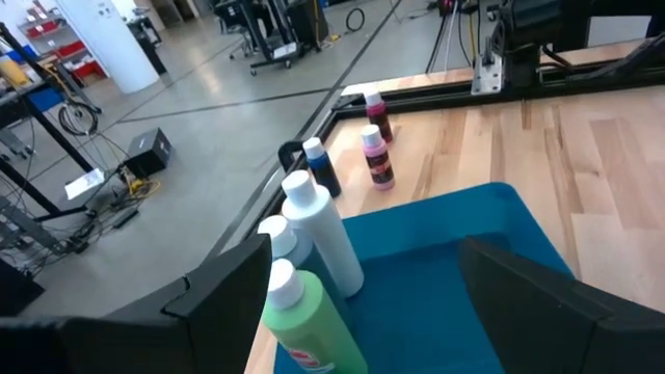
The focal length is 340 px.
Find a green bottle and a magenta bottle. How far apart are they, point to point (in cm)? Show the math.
Green bottle: pixel (301, 317), depth ≈ 22.8 cm
Magenta bottle: pixel (377, 114), depth ≈ 58.7 cm
Gap in the image plane ≈ 23.8 cm
Depth gap = 58.7 - 22.8 = 35.9 cm
Distance = sqrt(gap in the image plane^2 + depth gap^2) = sqrt(23.8^2 + 35.9^2) = 43.1 cm
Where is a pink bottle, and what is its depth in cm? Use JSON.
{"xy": [375, 149], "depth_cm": 48.1}
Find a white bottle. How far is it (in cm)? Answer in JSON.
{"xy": [310, 212], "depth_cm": 31.1}
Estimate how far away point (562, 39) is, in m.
0.816
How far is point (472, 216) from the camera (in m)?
0.387
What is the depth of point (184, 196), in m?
2.597
